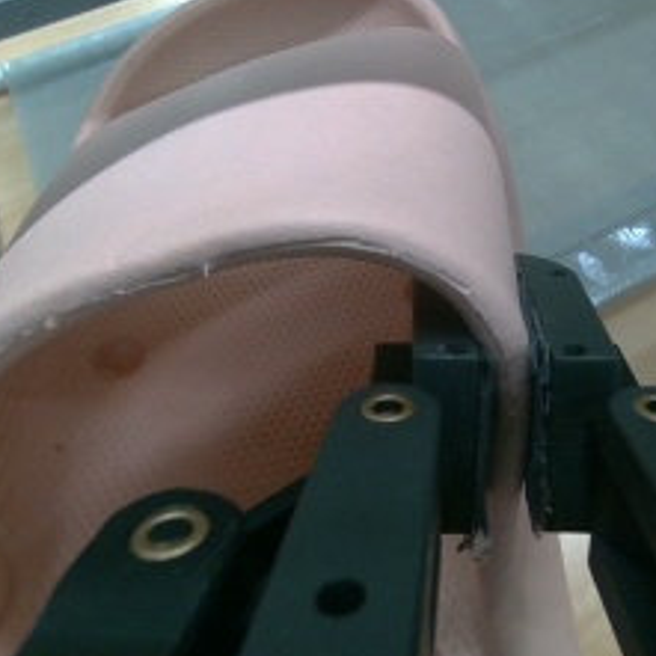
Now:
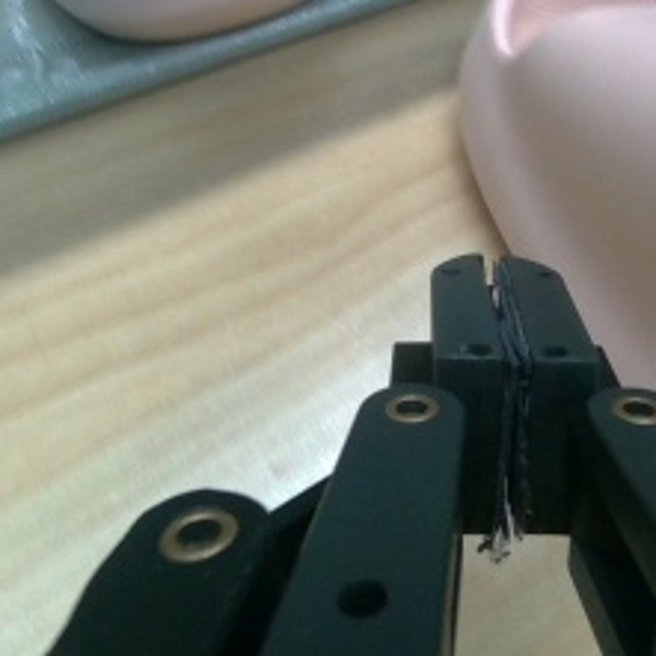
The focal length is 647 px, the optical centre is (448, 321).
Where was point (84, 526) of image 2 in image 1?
out of view
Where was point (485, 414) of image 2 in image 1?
on the gripper
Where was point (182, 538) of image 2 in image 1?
on the gripper
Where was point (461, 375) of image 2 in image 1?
on the gripper
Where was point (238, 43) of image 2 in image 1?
hidden
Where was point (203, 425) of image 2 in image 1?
out of view
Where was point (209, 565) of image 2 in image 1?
on the gripper
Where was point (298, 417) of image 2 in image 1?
out of view
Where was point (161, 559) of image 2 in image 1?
on the gripper
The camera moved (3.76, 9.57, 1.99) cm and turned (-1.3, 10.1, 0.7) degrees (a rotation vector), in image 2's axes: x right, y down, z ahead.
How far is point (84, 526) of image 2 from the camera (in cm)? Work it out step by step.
Same point in image 1: out of view, so can't triangulate
Depth ≈ 13.3 cm
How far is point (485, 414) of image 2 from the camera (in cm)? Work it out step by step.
Same point in image 1: it moves with the camera, so can't triangulate
Depth ≈ 8.0 cm
